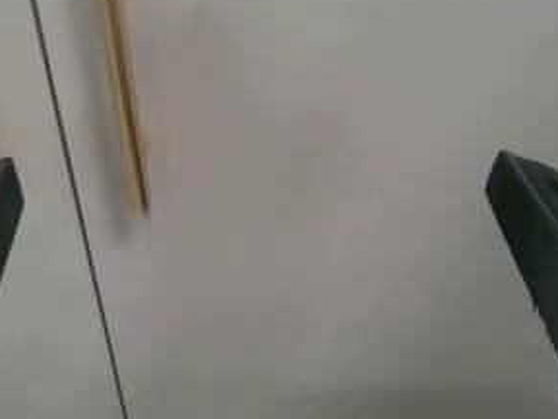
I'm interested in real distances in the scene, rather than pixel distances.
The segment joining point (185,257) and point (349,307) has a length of 4in.
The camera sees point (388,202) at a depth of 14in.
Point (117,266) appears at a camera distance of 14in.
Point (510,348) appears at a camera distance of 17in.
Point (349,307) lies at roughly 16in from the camera.
